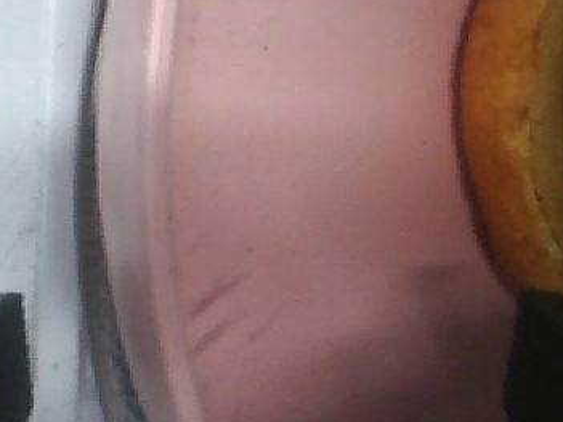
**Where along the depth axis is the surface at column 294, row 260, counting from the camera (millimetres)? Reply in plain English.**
From the viewpoint of this photo, the surface at column 294, row 260 is 140 millimetres away.

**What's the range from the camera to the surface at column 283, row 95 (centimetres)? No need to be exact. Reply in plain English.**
The surface at column 283, row 95 lies at roughly 13 centimetres from the camera.

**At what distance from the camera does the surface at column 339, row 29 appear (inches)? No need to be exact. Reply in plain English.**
The distance between the lens and the surface at column 339, row 29 is 6 inches.

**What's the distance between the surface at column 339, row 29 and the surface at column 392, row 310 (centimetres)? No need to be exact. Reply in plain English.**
The distance separating the surface at column 339, row 29 and the surface at column 392, row 310 is roughly 5 centimetres.

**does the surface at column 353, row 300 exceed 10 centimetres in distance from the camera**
yes

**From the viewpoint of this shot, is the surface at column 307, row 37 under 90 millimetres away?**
no

